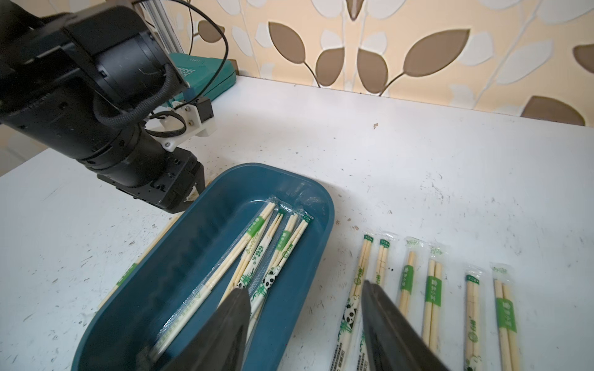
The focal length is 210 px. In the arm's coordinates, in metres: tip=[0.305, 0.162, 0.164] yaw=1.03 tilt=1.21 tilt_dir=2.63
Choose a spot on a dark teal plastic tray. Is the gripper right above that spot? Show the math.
Dark teal plastic tray: at (126, 323)
Spot straight below the gripper: (317, 347)
Error right in the image ≈ -0.188 m
Error up in the image ≈ 0.016 m
Image right, in the arm's axes = (cos(yaw), sin(yaw)) = (cos(1.03), sin(1.03)) = (0.515, 0.857)
Image up, in the arm's axes = (-sin(yaw), cos(yaw)) = (-0.857, 0.515)
Move = error right · image right + error up · image up = -0.188 · (0.515, 0.857) + 0.016 · (-0.857, 0.515) = (-0.111, -0.153) m
New position = tip + move = (0.305, 0.162) + (-0.111, -0.153) = (0.194, 0.009) m
Distance to move = √((-0.111)² + (-0.153)²) = 0.189 m
Lined up (within 0.02 m)? 0.189 ≥ 0.02, so no
